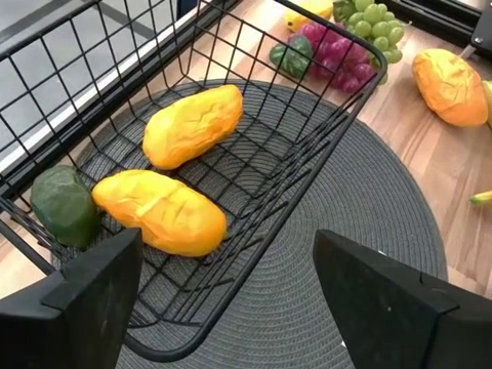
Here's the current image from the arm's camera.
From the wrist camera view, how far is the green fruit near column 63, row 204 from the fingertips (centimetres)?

20.2 centimetres

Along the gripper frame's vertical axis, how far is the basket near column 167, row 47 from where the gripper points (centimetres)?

Up: 7.8 centimetres

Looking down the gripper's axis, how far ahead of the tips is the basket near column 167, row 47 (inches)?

13.6 inches

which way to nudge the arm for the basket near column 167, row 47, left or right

Left

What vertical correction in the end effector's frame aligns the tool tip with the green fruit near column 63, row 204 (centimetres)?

Down: 4.9 centimetres

